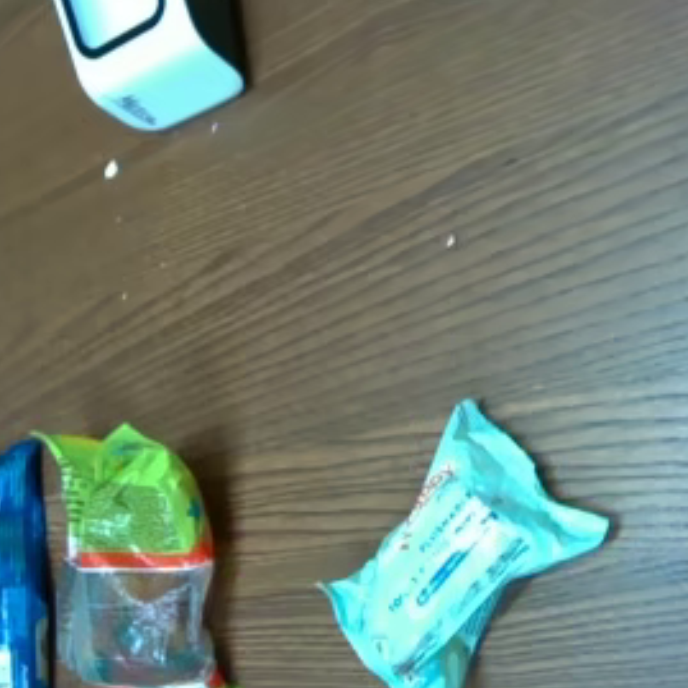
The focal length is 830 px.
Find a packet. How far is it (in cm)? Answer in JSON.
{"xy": [484, 533], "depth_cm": 33.8}
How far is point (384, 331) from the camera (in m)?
0.424
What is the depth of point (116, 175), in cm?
55.5
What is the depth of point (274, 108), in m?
0.487
